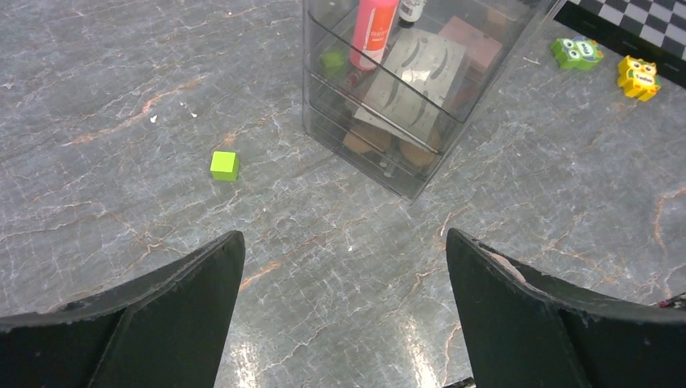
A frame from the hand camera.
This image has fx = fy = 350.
How far is the point at column 473, row 257 from the point at column 39, row 32 (inches)?
24.1 in.

How far is the point at column 489, row 14 from the point at column 120, row 264 (inches)?
20.5 in.

How far is the point at column 561, row 36 from the point at column 627, row 161 (inches)?
9.5 in.

The point at column 627, row 161 or the point at column 385, row 116: which one is nearer the camera?
The point at column 385, row 116.

How far away does the point at column 120, row 264 sit from the point where this was shot (inches)?
14.0 in.

